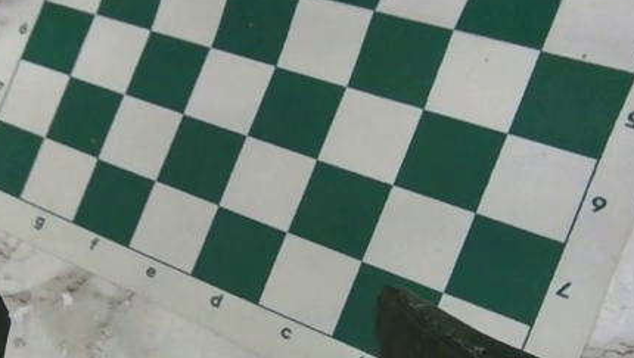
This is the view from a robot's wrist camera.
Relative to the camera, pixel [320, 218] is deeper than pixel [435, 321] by 18.2 centimeters.
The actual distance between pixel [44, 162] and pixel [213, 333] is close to 13.5 centimeters.
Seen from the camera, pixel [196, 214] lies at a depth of 31.3 centimeters.
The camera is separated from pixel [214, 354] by 29.9 centimeters.
